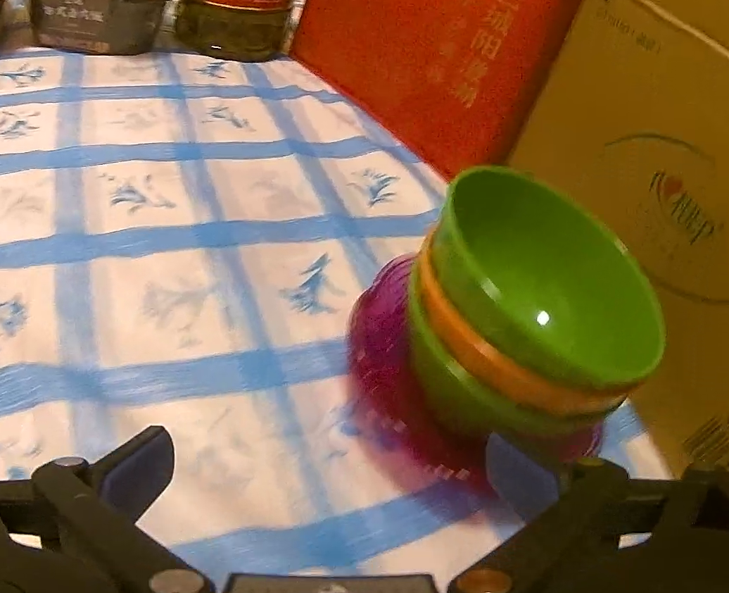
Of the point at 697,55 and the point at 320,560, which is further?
the point at 697,55

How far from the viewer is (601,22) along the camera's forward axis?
1.254ft

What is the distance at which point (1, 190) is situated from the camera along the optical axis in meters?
0.34

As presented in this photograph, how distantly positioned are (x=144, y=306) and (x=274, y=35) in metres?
0.46

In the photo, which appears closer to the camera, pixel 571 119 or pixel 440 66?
pixel 571 119

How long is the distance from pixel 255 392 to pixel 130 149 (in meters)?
0.26

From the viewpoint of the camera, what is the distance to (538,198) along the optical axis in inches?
12.57

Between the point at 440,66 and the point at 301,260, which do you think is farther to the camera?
the point at 440,66

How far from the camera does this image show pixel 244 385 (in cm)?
30.9

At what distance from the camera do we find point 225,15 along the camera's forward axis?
562 millimetres

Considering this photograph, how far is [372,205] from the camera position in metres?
0.47

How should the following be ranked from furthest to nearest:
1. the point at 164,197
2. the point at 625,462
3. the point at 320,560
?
the point at 164,197 > the point at 625,462 > the point at 320,560

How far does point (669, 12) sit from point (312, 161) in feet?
1.16

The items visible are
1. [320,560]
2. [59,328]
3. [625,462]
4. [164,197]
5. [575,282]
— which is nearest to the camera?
[320,560]

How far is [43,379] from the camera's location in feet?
0.84

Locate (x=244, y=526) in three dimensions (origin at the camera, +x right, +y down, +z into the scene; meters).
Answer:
(-0.060, 0.118, 0.246)

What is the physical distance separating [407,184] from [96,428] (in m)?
0.36

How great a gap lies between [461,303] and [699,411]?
0.26m

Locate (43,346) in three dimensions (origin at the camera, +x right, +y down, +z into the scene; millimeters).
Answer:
(-193, 30, 273)

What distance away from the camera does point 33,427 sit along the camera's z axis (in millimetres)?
237

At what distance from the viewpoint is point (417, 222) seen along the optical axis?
1.563ft

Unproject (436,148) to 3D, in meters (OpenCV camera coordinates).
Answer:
(0.079, -0.159, 0.548)

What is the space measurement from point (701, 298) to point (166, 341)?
0.38 m
